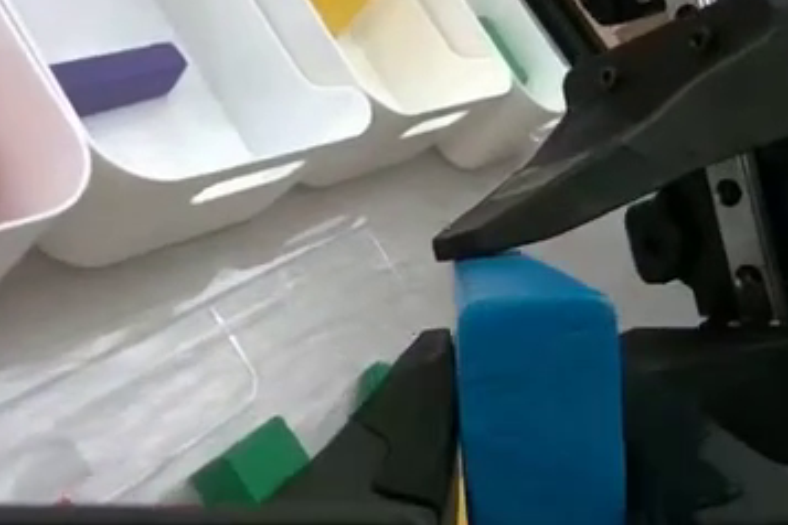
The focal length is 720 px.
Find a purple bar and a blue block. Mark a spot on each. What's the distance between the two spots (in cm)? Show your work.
Purple bar: pixel (118, 80), depth ≈ 31.7 cm
Blue block: pixel (535, 338), depth ≈ 6.9 cm
Difference across the image ≈ 16.8 cm
Depth difference = 31.7 − 6.9 = 24.8 cm
Distance = √(difference across the image² + depth difference²) = √(16.8² + 24.8²) = 30.0 cm
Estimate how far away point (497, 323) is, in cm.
6.9
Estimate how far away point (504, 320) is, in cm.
6.9
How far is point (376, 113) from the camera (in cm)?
33.7
